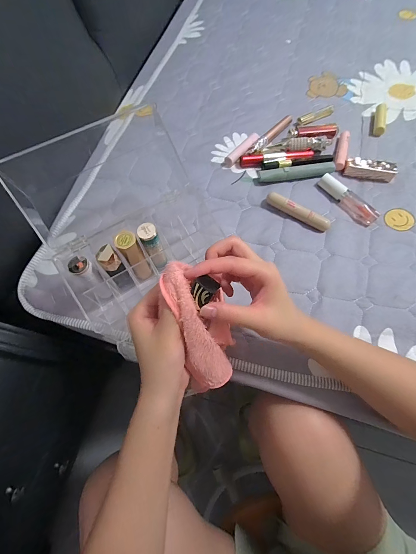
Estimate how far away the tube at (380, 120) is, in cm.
47.4
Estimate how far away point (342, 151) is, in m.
0.434
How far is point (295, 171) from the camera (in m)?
0.406
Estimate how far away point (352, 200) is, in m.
0.394
